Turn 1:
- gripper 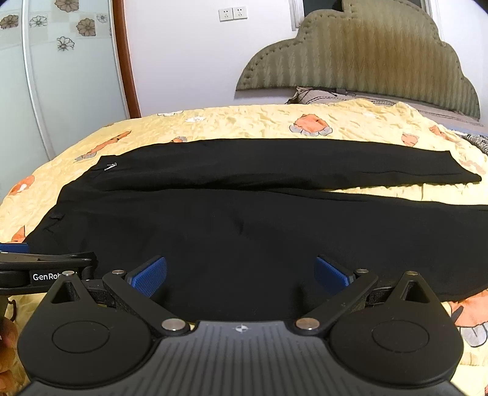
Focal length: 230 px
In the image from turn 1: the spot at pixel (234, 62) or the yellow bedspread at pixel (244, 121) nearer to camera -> The yellow bedspread at pixel (244, 121).
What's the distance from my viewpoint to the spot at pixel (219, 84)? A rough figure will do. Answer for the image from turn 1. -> 129 centimeters.
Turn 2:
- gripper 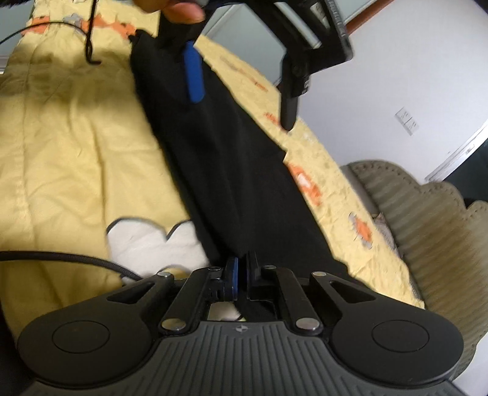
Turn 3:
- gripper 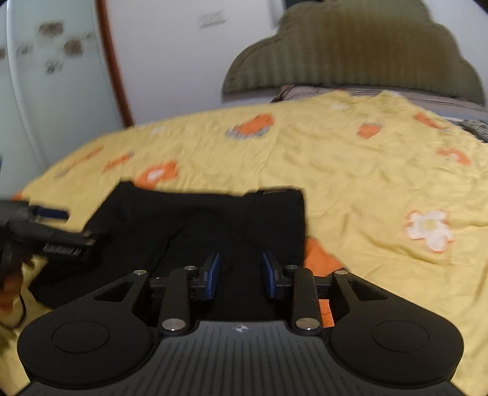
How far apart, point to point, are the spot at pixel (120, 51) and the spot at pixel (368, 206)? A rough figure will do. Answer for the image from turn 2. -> 142 centimeters.
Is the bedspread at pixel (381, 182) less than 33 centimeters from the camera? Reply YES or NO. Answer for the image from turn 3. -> YES.
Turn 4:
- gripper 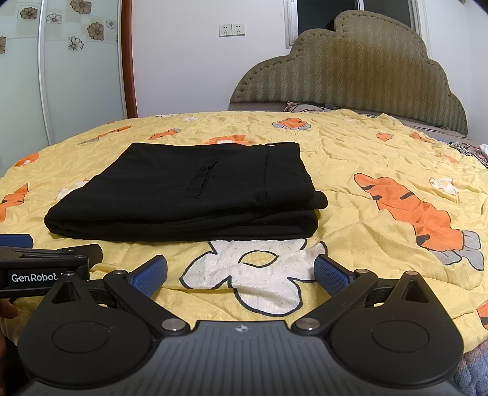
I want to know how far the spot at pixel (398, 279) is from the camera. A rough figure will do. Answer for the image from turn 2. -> 66 centimeters.
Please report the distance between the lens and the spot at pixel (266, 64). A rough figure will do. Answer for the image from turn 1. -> 116 centimeters.
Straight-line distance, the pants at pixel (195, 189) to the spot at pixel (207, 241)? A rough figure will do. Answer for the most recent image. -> 6 centimeters.
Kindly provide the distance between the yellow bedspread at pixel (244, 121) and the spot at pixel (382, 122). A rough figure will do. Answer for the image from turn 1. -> 36 centimeters.
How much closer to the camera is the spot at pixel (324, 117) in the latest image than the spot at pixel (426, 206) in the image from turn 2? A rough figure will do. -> 32 centimeters.
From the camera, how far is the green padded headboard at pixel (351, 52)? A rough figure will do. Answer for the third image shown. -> 103 centimeters.
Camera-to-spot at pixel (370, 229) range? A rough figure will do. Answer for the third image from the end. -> 68 centimeters.
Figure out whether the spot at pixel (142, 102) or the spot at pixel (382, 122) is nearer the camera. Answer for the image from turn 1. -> The spot at pixel (382, 122).
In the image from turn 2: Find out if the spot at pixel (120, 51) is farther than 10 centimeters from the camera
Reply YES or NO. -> YES.
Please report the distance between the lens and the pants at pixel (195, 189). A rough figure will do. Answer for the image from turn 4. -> 21 centimeters.
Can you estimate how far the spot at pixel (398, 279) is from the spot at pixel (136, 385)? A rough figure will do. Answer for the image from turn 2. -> 89 centimeters.
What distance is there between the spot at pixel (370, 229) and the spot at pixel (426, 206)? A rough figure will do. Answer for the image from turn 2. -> 77 centimeters.
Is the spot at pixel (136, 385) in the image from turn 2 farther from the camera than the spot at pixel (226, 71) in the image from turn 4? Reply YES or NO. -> NO.
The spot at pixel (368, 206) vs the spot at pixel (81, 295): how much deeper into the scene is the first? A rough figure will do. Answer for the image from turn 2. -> 118 centimeters.
